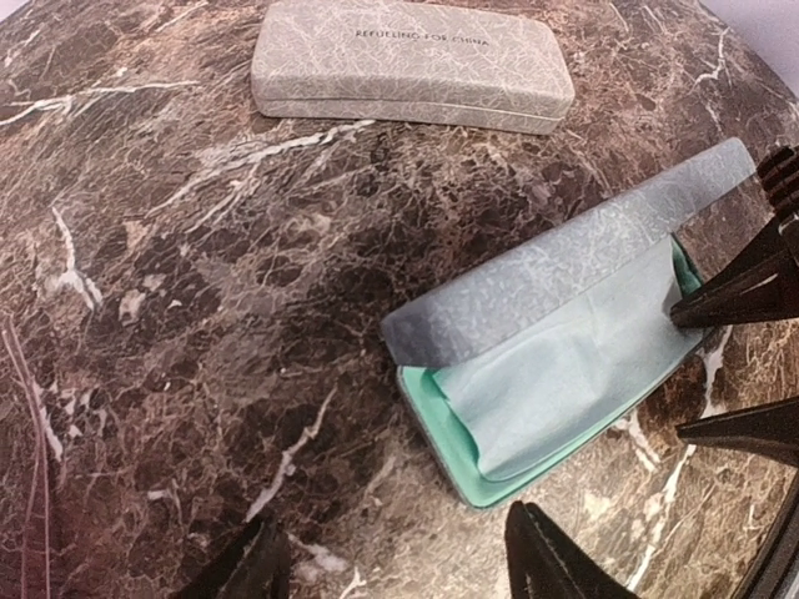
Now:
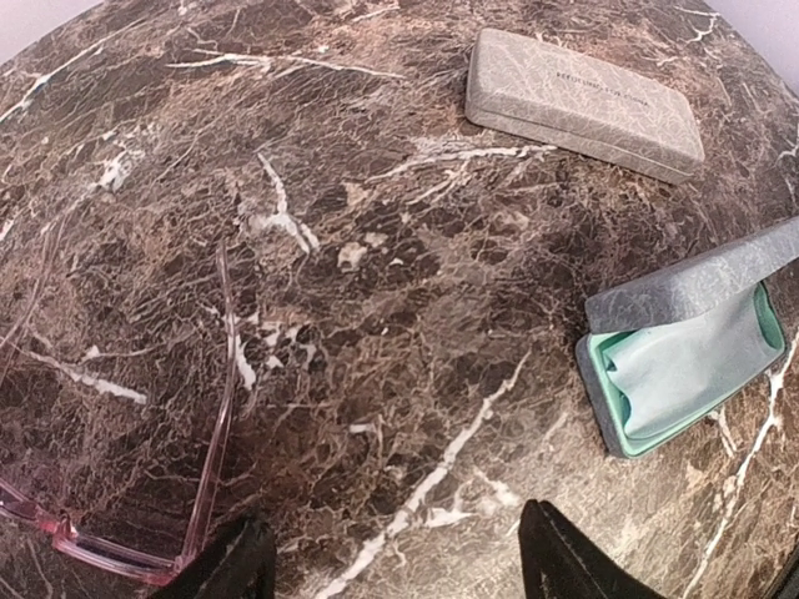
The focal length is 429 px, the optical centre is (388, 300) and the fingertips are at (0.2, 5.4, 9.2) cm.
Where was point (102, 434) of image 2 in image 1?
out of view
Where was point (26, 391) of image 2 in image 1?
out of view
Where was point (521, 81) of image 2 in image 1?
[304, 54]
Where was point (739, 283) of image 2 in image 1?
[576, 281]
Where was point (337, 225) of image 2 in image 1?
[118, 272]
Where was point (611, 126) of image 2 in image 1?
[428, 80]
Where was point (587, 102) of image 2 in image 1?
[393, 58]
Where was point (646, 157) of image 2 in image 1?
[491, 109]
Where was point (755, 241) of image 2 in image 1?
[614, 203]
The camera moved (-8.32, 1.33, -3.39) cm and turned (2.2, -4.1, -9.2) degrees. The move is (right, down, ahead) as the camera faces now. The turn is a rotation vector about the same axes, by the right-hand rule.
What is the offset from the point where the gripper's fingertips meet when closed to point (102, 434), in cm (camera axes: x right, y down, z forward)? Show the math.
Match in image 1: out of view, so can't triangulate
Depth by eye ≈ 17.0 cm
Right of the camera ≈ -13.9 cm
Down from the camera ≈ 6.5 cm
Offset = (right, down, depth) − fingertips = (-13.9, 6.5, 17.0) − (0.2, 5.4, 9.2) = (-14.1, 1.1, 7.8) cm
Would the fingertips close on that exact spot? no
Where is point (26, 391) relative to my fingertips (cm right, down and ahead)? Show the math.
Match in image 1: out of view, so can't triangulate
Depth by eye ≈ 17.2 cm
Right of the camera ≈ -19.8 cm
Down from the camera ≈ 5.0 cm
Offset = (right, down, depth) − fingertips = (-19.8, 5.0, 17.2) − (0.2, 5.4, 9.2) = (-20.0, -0.4, 8.0) cm
Would the fingertips close on that exact spot? no
